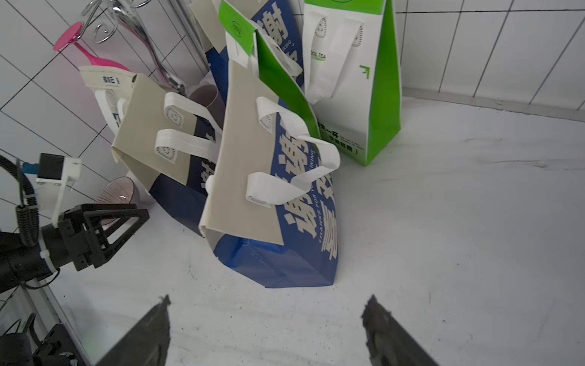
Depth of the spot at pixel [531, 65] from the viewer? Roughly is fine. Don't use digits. seventeen inches
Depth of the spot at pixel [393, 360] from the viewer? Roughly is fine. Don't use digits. three inches
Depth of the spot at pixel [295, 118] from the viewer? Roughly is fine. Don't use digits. thirteen inches
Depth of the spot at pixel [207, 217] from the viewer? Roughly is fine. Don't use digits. seven inches
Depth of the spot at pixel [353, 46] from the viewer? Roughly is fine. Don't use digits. thirteen inches
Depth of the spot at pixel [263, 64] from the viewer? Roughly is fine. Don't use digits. thirteen inches
